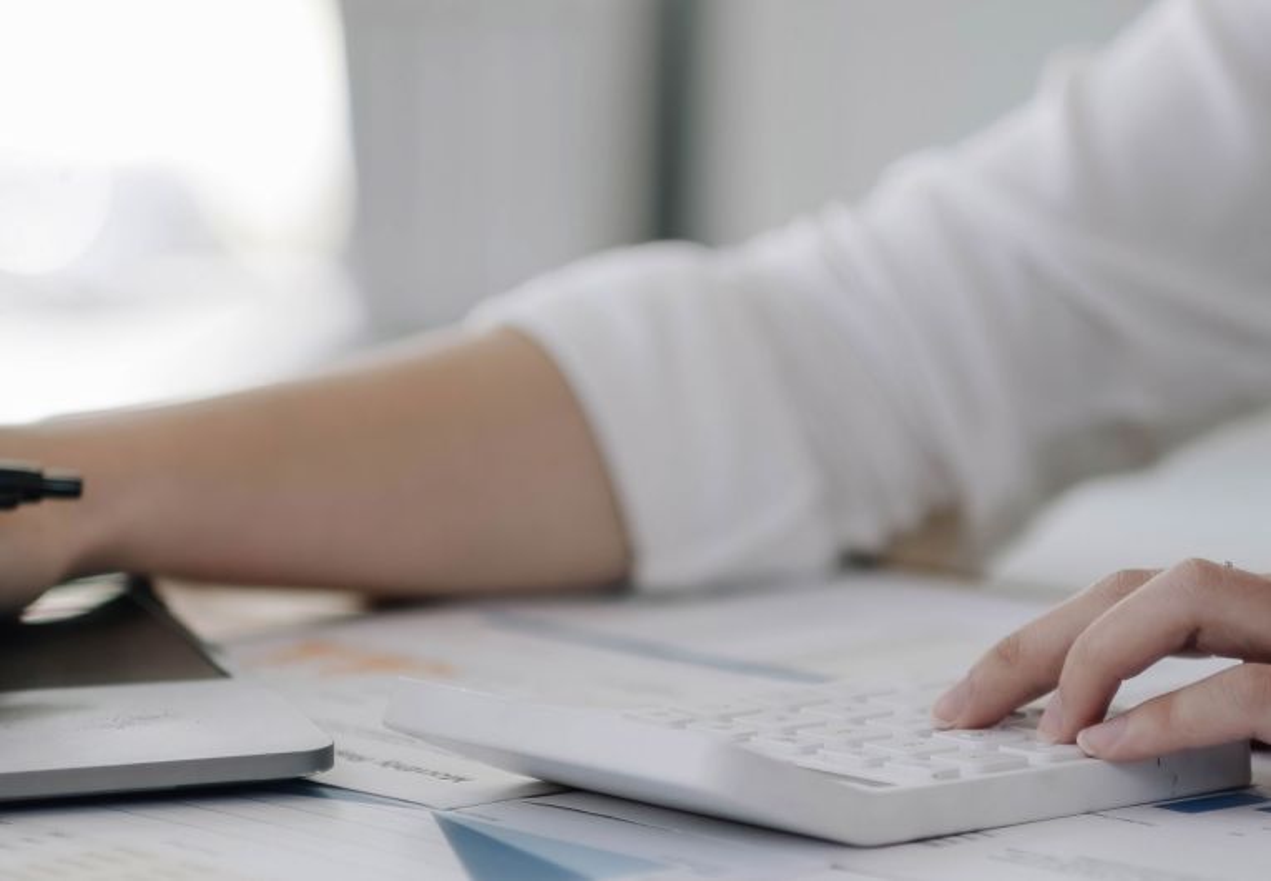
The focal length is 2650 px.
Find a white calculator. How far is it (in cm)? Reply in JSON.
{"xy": [809, 760], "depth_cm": 61.0}
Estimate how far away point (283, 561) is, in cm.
90.4
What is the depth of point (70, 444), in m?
0.862
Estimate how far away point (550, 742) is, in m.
0.604
